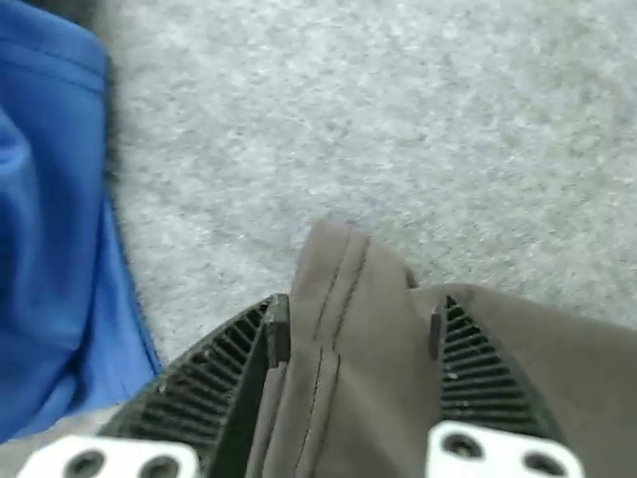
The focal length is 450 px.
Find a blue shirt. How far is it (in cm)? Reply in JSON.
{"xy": [50, 199], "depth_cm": 13.8}
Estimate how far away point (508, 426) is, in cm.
8.1
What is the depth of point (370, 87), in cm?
15.7
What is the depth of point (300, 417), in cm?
15.7
